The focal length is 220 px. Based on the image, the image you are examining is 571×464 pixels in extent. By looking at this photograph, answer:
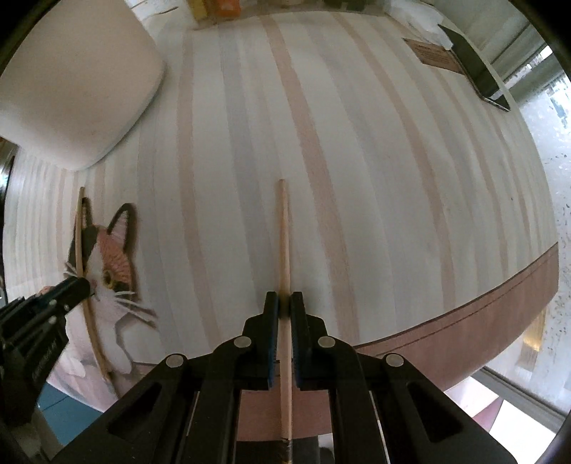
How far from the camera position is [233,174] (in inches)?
5.77

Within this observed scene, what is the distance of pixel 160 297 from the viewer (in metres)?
0.146

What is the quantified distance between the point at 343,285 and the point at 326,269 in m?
0.016

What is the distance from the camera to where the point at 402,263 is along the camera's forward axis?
13.9cm

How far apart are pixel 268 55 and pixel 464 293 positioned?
27.4cm

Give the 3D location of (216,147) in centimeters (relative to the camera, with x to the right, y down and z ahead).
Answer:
(-5.0, -7.2, 14.8)

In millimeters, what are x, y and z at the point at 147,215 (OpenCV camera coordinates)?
(-108, -22, 149)

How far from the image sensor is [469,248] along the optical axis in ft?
0.444

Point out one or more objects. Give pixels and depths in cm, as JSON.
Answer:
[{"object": "mat", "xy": [357, 161], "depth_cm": 14.2}]

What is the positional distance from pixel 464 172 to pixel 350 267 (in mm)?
137

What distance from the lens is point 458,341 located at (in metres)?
0.133

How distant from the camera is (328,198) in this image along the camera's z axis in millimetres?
143

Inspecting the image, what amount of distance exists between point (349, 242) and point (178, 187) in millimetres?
129

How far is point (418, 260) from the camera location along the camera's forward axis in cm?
13.8

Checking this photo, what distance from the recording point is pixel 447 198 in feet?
0.452
